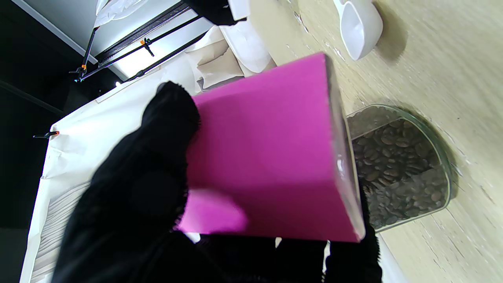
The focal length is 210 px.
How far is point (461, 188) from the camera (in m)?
0.176
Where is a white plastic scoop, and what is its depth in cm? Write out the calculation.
Position in the image: (358, 14)
Edge pixels: (340, 31), (382, 22)
Size in pixels = √((382 − 340)² + (31 − 22)²) = 43 px
True size ≈ 3.7 cm
Depth = focal length × true size ÷ size in pixels = 210 × 3.7 ÷ 43 = 18.1 cm
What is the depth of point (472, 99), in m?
0.133
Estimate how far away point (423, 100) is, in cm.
17.6
